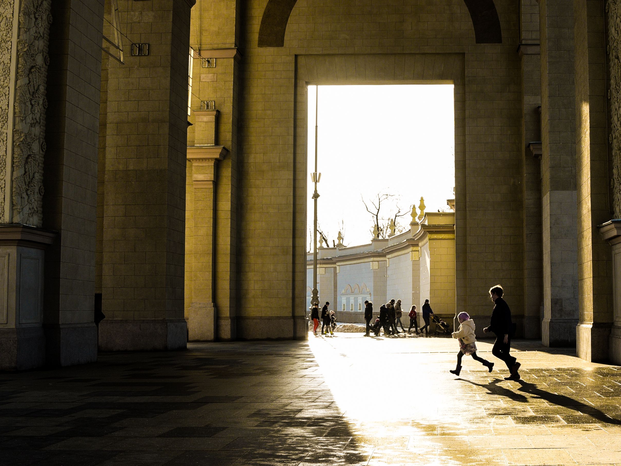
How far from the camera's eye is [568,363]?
45.3 ft

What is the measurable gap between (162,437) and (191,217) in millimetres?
18289

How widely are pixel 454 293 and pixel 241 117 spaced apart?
1133 centimetres

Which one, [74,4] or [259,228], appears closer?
[74,4]

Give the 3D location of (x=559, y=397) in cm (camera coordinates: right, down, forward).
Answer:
(305, 201, 885)

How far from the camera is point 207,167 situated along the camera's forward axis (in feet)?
79.9

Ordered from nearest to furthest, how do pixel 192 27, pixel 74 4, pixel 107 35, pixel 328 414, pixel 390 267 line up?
1. pixel 328 414
2. pixel 74 4
3. pixel 107 35
4. pixel 192 27
5. pixel 390 267

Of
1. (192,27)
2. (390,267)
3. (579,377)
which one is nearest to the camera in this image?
(579,377)

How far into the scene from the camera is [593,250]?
14.1m

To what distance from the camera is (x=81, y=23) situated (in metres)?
14.3

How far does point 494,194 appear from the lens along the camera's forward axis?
25276 millimetres

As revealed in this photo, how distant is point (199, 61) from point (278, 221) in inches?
242

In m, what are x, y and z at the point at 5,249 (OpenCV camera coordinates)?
(-5.19, 0.28, 12.53)

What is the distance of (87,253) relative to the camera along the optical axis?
14429 millimetres

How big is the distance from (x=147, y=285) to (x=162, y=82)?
5150 millimetres

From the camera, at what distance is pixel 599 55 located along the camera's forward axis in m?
14.6

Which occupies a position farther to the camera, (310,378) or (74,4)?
(74,4)

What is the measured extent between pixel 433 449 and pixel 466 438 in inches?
21.1

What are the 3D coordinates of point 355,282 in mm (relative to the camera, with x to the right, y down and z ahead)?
(3220, 3547, 51876)

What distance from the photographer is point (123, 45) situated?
19.0 m

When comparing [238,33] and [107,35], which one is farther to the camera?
[238,33]

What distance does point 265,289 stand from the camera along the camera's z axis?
25.4 metres

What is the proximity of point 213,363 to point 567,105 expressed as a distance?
11273mm
